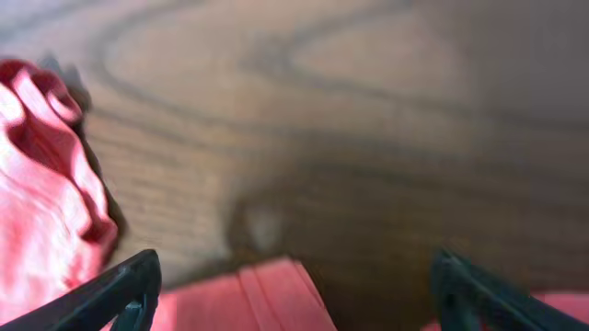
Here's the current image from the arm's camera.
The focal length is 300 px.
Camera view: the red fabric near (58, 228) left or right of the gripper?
left
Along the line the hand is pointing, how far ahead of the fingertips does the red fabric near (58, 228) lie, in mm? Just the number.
45
